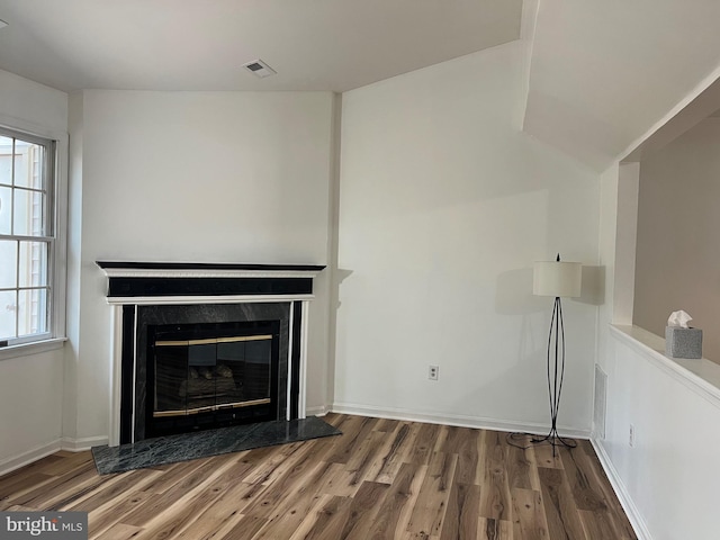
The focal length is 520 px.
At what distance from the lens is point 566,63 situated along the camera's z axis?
2693 millimetres

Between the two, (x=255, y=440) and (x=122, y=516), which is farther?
(x=255, y=440)

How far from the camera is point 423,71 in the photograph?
4355mm

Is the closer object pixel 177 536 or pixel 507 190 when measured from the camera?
pixel 177 536

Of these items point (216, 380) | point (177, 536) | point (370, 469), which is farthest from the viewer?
point (216, 380)

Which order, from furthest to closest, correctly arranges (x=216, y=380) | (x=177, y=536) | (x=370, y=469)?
(x=216, y=380), (x=370, y=469), (x=177, y=536)

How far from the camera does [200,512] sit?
2773 millimetres

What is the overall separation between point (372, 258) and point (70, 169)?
2375 millimetres

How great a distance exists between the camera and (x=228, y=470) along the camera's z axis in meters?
3.31

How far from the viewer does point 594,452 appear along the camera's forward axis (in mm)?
3773

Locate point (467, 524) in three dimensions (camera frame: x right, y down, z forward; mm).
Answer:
(559, 1325, 2721)

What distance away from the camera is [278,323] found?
4.25 meters

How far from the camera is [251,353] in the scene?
4207 mm

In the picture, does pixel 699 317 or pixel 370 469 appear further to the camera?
pixel 699 317

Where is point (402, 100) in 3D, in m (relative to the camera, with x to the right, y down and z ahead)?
(0.36, -1.43, 4.41)

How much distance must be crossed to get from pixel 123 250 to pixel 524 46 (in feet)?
11.2

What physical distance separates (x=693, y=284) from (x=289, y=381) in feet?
10.8

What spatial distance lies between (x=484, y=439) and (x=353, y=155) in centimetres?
254

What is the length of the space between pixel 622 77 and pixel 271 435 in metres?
3.21

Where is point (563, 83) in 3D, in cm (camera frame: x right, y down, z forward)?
(115, -106, 297)

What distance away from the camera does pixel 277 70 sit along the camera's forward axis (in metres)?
3.84

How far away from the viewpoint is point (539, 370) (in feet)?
13.6

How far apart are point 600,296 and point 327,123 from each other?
256 cm
